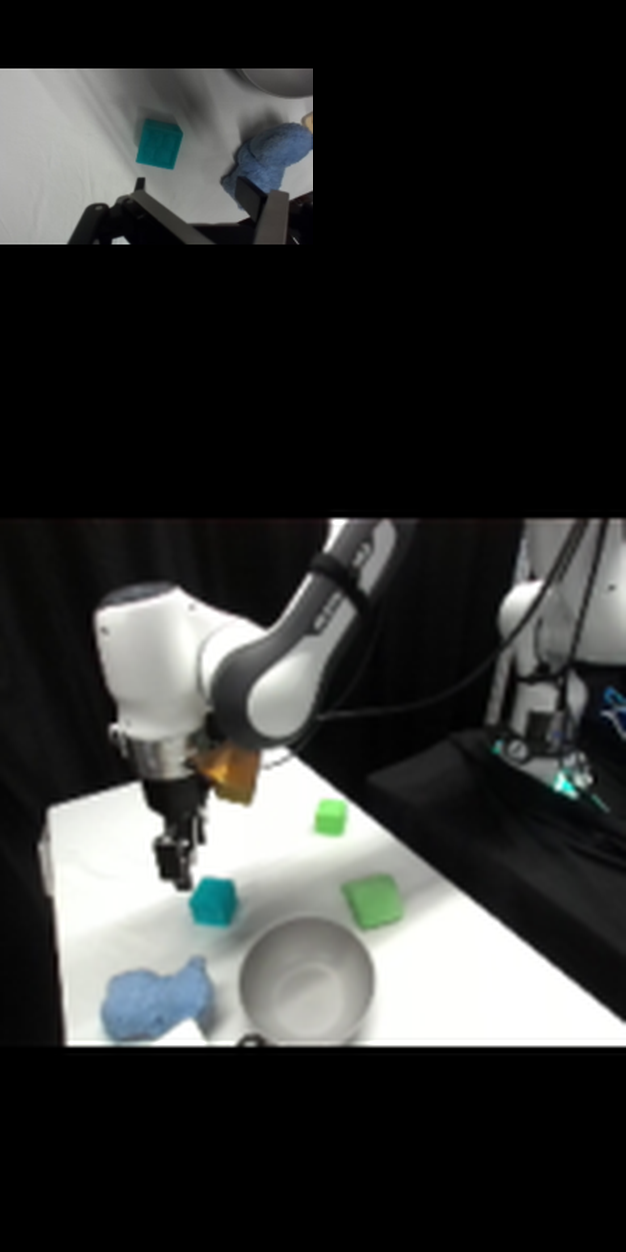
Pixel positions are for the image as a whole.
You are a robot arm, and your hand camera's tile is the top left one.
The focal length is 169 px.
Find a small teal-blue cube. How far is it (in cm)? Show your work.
Location: (159, 143)
Edges: (141, 139), (177, 147)
Apparent size = sqrt((177 - 141)^2 + (147 - 139)^2) = 37 px
True size ≈ 5.3 cm
Distance from the camera = focal length * true size / apparent size = 169 * 5.3 / 37 = 24.2 cm
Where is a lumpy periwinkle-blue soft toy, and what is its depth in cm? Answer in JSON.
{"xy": [273, 157], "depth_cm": 22.9}
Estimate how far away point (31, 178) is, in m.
0.303
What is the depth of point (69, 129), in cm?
27.1
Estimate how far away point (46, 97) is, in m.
0.254
